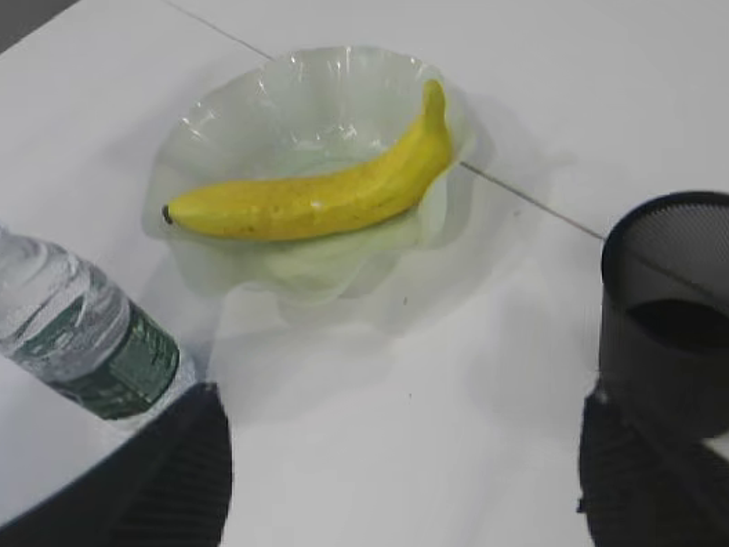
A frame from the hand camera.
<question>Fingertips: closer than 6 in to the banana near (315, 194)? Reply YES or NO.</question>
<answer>NO</answer>
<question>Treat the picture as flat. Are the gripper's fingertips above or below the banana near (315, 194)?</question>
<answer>In the picture, the gripper's fingertips are below the banana near (315, 194).</answer>
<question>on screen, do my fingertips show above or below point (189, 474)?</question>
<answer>The fingertips appear above point (189, 474) in the picture.</answer>
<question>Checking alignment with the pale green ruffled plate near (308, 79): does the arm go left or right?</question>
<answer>The side of the gripper that the pale green ruffled plate near (308, 79) is on is the left.</answer>
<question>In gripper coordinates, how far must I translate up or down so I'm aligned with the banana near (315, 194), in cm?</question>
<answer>In the gripper's frame, the vertical correction needed to align with the banana near (315, 194) is 7.2 cm down.</answer>
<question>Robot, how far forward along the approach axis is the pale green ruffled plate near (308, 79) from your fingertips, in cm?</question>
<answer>Counting only the direction the gripper points, the pale green ruffled plate near (308, 79) is ahead of the jaw tips by 42.1 cm.</answer>
